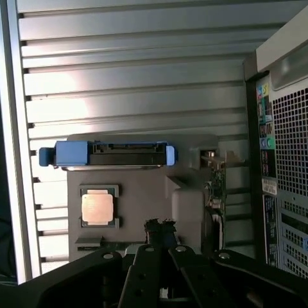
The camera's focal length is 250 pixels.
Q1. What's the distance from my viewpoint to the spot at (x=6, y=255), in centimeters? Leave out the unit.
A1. 117.3

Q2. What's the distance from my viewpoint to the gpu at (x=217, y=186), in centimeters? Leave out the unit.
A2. 31.2

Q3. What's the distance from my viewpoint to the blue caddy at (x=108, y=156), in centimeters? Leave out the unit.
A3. 21.5

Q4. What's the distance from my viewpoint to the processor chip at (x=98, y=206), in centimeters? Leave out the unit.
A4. 34.7

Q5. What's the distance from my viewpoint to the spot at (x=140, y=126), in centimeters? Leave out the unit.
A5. 37.0

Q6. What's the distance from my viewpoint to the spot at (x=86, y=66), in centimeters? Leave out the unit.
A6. 36.5

